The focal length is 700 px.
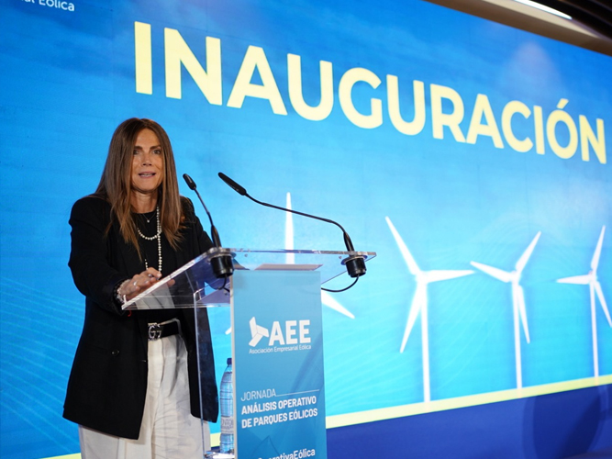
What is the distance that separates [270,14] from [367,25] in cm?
68

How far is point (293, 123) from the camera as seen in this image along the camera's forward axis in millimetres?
3775

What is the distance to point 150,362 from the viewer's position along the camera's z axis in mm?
1844

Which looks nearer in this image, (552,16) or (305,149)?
(305,149)

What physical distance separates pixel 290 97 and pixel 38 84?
1.30 m

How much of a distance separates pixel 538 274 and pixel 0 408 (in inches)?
134

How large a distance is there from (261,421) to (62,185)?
1933mm

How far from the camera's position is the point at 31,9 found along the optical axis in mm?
3071

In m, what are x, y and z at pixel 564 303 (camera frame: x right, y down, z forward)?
(1.83, 0.52, 4.87)

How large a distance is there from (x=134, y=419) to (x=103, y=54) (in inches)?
78.8

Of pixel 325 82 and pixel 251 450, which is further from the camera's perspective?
pixel 325 82

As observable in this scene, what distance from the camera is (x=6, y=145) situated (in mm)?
2956

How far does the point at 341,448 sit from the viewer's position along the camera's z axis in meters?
3.68

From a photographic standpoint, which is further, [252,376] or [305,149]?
[305,149]

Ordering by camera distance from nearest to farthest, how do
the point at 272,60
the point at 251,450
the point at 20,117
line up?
the point at 251,450 → the point at 20,117 → the point at 272,60

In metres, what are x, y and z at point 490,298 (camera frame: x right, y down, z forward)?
(1.19, 0.45, 4.45)

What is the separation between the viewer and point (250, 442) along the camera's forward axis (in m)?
1.50

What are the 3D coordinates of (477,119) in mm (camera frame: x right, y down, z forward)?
(1139, -728, 4581)

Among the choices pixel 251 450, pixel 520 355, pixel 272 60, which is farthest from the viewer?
pixel 520 355

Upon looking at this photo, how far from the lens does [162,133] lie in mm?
2057

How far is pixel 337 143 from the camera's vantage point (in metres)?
3.92

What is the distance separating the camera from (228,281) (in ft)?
5.11

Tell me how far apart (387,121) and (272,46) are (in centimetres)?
85
